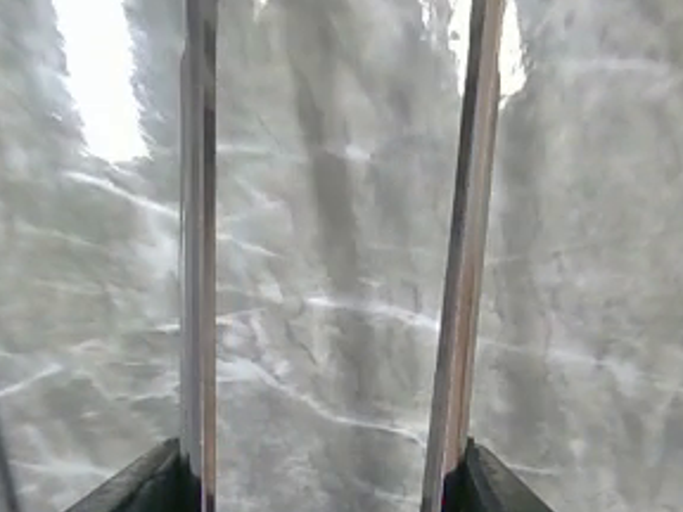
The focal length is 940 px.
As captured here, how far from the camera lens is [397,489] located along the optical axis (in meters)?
0.232

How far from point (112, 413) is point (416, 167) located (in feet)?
0.316

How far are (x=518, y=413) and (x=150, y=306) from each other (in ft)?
0.312

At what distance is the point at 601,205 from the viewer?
228 millimetres

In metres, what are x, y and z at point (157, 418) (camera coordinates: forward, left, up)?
(0.231, 0.046, -0.041)

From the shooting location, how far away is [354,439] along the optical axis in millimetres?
232

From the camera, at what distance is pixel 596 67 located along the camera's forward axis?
0.226 meters

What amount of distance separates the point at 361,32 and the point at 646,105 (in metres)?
0.070

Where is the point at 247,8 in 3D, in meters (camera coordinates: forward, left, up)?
(0.225, 0.022, 0.057)

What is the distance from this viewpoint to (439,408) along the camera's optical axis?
230mm

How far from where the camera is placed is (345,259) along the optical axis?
229mm

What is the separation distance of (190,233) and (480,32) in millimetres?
84

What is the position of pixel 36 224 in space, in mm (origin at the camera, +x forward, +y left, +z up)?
(228, 73, 7)

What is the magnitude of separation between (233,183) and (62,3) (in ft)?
0.187

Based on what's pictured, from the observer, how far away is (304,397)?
9.09 inches

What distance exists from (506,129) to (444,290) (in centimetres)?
4.1

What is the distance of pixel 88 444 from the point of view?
0.758ft

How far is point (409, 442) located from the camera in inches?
9.13
